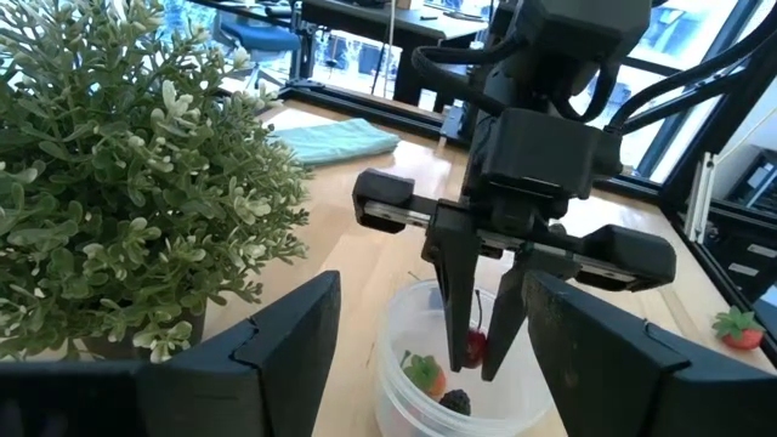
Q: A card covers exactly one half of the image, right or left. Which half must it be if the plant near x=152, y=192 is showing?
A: Right.
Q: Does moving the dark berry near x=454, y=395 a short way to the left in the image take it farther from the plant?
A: No.
